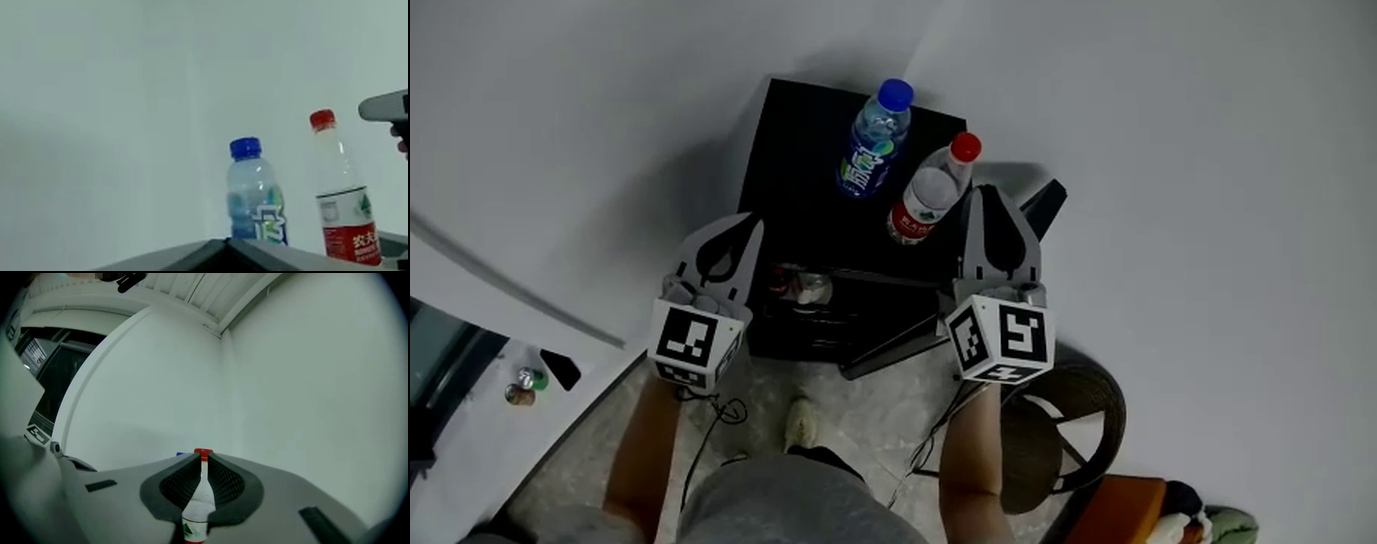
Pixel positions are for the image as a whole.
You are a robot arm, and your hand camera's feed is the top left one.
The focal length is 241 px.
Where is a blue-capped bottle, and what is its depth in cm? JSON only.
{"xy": [256, 197], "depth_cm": 25.8}
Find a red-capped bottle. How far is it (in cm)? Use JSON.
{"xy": [343, 207], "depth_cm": 23.6}
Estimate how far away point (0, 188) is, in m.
0.242
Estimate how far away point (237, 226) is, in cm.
25.7
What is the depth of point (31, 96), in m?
0.323
